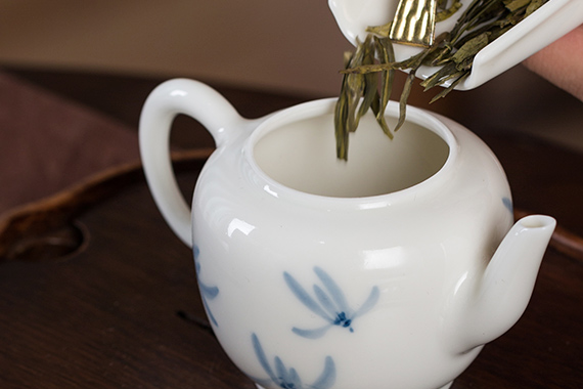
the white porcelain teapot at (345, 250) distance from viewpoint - 452 mm
